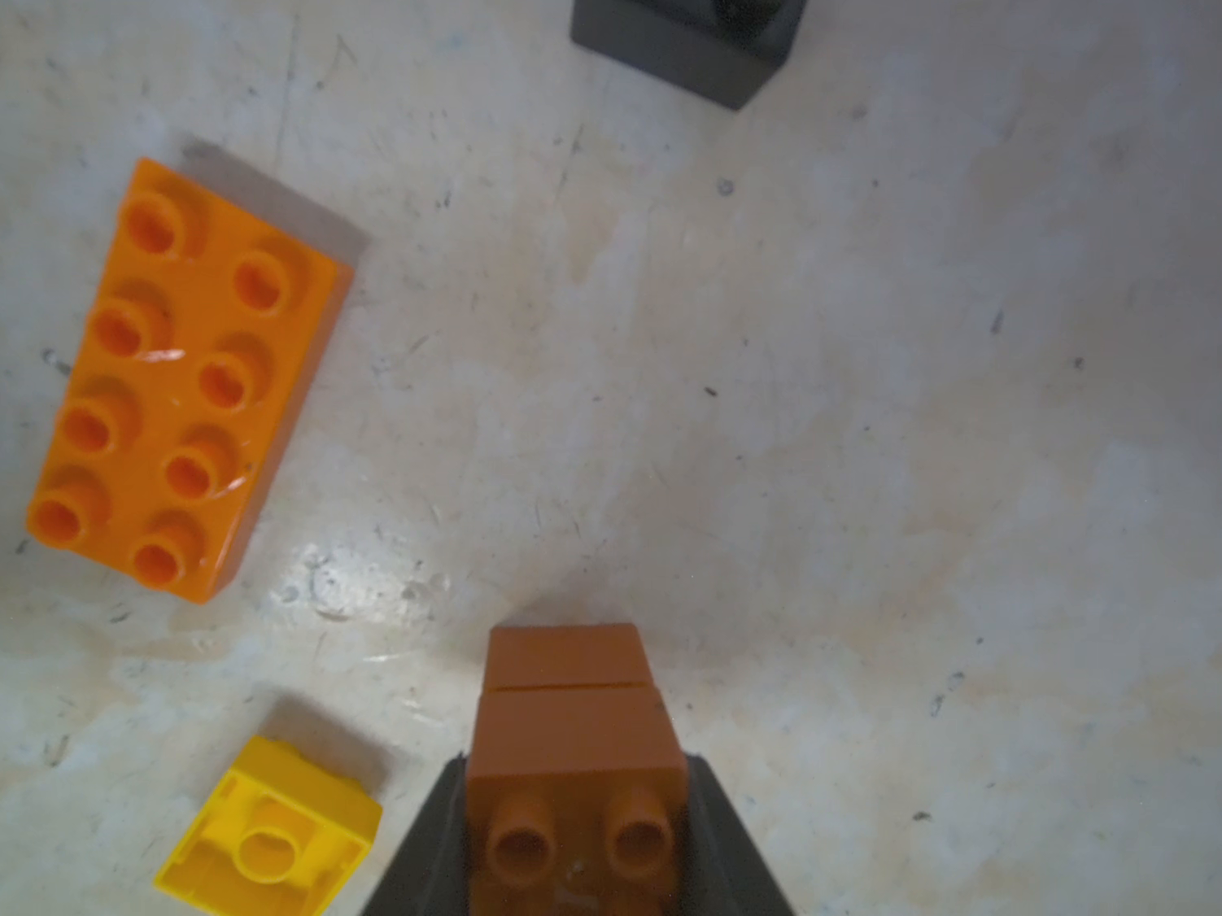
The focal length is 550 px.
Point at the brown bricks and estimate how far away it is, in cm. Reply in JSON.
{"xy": [577, 726], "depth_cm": 8.5}
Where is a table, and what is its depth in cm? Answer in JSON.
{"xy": [910, 447], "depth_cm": 11.0}
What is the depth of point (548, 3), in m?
0.088
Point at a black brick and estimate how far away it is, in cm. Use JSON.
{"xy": [695, 15], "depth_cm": 7.2}
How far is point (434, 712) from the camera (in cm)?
11.8
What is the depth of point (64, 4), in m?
0.085
